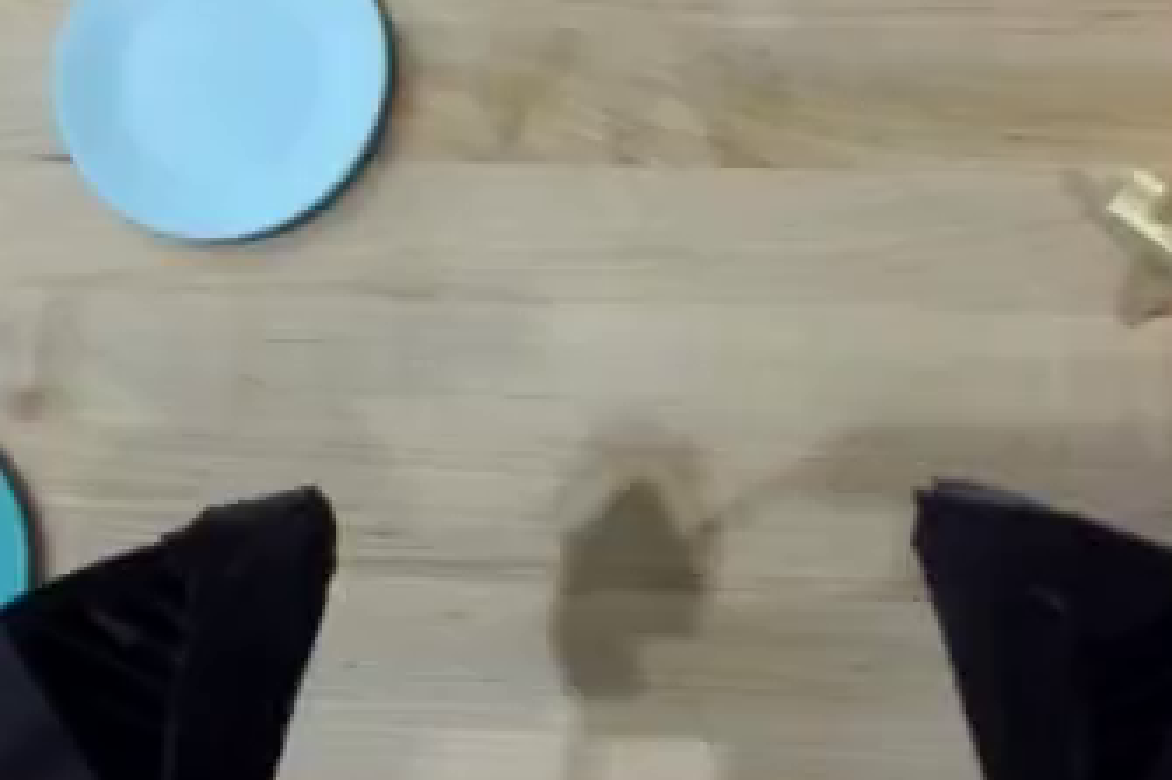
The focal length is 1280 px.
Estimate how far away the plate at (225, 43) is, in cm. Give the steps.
Actual span ≈ 11.4 cm
Edge pixels: (57, 75), (386, 75)
Apparent span = 386 − 57 = 329 px
Distance from the camera = focal length × actual span ÷ apparent span = 1280 × 11.4 ÷ 329 = 44.4 cm
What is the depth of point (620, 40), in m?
0.421
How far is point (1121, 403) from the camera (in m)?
0.394
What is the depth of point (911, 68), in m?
0.410
